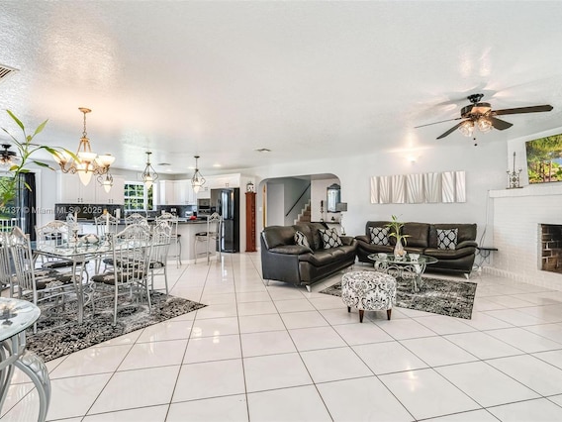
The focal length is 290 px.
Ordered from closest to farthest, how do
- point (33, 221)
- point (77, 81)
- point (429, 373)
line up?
point (429, 373) < point (77, 81) < point (33, 221)

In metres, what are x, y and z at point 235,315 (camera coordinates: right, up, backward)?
(-0.52, -1.23, -3.45)

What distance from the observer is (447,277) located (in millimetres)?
5166

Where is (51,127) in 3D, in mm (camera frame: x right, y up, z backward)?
(-3473, 1270, -4573)

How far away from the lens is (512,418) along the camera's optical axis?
171 cm

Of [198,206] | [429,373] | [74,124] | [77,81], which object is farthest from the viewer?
[198,206]

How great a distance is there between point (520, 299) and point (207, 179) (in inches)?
319

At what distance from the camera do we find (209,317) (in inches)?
134

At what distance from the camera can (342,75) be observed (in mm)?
2793

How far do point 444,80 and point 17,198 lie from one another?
9.03 metres

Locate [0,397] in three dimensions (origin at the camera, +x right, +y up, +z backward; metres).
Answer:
(-1.57, -1.05, -1.70)

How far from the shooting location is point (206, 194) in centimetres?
928

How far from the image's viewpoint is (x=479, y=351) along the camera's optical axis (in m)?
2.51

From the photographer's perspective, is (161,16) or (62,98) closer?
(161,16)

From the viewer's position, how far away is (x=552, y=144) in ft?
15.0

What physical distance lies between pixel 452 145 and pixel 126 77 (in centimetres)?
579

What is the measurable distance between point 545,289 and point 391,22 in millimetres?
4898

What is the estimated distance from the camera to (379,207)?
22.4 ft

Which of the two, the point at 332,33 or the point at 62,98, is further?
the point at 62,98

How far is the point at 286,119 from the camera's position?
416 centimetres

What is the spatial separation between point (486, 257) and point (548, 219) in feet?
4.22

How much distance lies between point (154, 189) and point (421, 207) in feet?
27.5

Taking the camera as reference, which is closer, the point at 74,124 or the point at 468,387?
the point at 468,387
